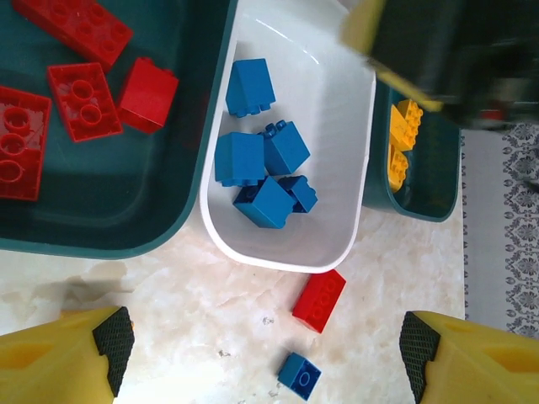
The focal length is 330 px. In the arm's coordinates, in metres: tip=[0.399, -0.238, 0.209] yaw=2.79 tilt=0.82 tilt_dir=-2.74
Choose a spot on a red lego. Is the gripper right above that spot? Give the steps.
Red lego: pixel (318, 298)
Where the gripper would land: (107, 263)
Error right in the image ≈ 0.200 m
Error up in the image ≈ -0.046 m
Image right, in the arm's axes = (cos(yaw), sin(yaw)) = (cos(2.79), sin(2.79)) = (-0.939, 0.344)
Image up, in the arm's axes = (-sin(yaw), cos(yaw)) = (-0.344, -0.939)
Move = error right · image right + error up · image up = 0.200 · (-0.939, 0.344) + (-0.046) · (-0.344, -0.939) = (-0.172, 0.112) m
Goal = tip + move = (0.399, -0.238) + (-0.172, 0.112) = (0.227, -0.126) m
Distance to move = √((-0.172)² + 0.112²) = 0.205 m
Lined up (within 0.02 m)? 0.205 ≥ 0.02, so no
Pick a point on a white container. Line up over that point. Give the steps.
White container: pixel (322, 82)
Where the gripper would land: (107, 263)
Error right in the image ≈ 0.205 m
Error up in the image ≈ 0.186 m
Image right, in the arm's axes = (cos(yaw), sin(yaw)) = (cos(2.79), sin(2.79)) = (-0.939, 0.344)
Image up, in the arm's axes = (-sin(yaw), cos(yaw)) = (-0.344, -0.939)
Move = error right · image right + error up · image up = 0.205 · (-0.939, 0.344) + 0.186 · (-0.344, -0.939) = (-0.256, -0.104) m
Goal = tip + move = (0.399, -0.238) + (-0.256, -0.104) = (0.143, -0.342) m
Distance to move = √((-0.256)² + (-0.104)²) = 0.276 m
Lined up before moving (within 0.02 m)? 0.276 ≥ 0.02, so no
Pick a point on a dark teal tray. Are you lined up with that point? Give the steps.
Dark teal tray: pixel (116, 195)
Where the gripper would land: (107, 263)
Error right in the image ≈ 0.004 m
Error up in the image ≈ 0.050 m
Image right, in the arm's axes = (cos(yaw), sin(yaw)) = (cos(2.79), sin(2.79)) = (-0.939, 0.344)
Image up, in the arm's axes = (-sin(yaw), cos(yaw)) = (-0.344, -0.939)
Move = error right · image right + error up · image up = 0.004 · (-0.939, 0.344) + 0.050 · (-0.344, -0.939) = (-0.021, -0.046) m
Goal = tip + move = (0.399, -0.238) + (-0.021, -0.046) = (0.378, -0.284) m
Distance to move = √((-0.021)² + (-0.046)²) = 0.051 m
Lined up (within 0.02 m)? 0.051 ≥ 0.02, so no
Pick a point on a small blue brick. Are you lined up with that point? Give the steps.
Small blue brick: pixel (298, 374)
Where the gripper would land: (107, 263)
Error right in the image ≈ 0.176 m
Error up in the image ≈ -0.119 m
Image right, in the arm's axes = (cos(yaw), sin(yaw)) = (cos(2.79), sin(2.79)) = (-0.939, 0.344)
Image up, in the arm's axes = (-sin(yaw), cos(yaw)) = (-0.344, -0.939)
Move = error right · image right + error up · image up = 0.176 · (-0.939, 0.344) + (-0.119) · (-0.344, -0.939) = (-0.124, 0.172) m
Goal = tip + move = (0.399, -0.238) + (-0.124, 0.172) = (0.275, -0.066) m
Distance to move = √((-0.124)² + 0.172²) = 0.212 m
Lined up (within 0.02 m)? 0.212 ≥ 0.02, so no
